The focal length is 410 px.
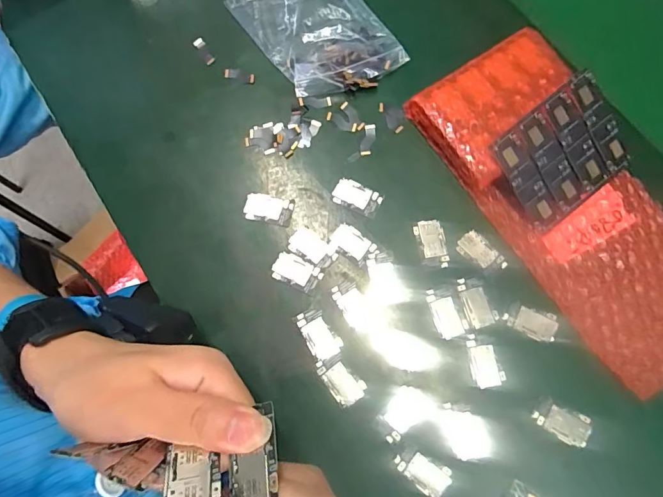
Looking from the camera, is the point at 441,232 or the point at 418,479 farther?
the point at 441,232

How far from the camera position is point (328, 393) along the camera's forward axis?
11.68 inches

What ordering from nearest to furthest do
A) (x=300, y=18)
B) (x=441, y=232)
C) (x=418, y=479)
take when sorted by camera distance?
1. (x=418, y=479)
2. (x=441, y=232)
3. (x=300, y=18)

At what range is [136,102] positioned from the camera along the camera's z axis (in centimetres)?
36.1

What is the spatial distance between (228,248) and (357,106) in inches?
6.28

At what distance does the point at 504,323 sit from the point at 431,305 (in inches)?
2.15

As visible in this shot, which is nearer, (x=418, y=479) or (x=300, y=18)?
(x=418, y=479)

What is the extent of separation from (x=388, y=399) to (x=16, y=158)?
116.6 cm

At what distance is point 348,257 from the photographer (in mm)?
319

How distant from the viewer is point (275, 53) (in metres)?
0.356

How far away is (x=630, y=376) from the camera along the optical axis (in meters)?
0.284

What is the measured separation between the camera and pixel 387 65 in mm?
346

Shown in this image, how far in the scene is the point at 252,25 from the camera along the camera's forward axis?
365 mm

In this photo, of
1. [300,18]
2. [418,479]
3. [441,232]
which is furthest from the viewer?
[300,18]

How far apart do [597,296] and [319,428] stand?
0.737 feet

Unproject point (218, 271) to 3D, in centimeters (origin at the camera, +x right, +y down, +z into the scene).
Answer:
(-8.8, 1.8, 31.7)

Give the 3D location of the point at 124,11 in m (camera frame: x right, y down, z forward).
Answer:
(-0.192, -0.220, 0.382)

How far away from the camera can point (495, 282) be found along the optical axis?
0.310m

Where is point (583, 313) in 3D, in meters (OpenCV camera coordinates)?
(0.184, 0.048, 0.301)

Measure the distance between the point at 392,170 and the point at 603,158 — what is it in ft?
0.526

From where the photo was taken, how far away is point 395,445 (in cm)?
28.7

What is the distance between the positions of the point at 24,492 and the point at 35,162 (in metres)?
1.087

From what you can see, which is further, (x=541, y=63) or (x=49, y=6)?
(x=49, y=6)
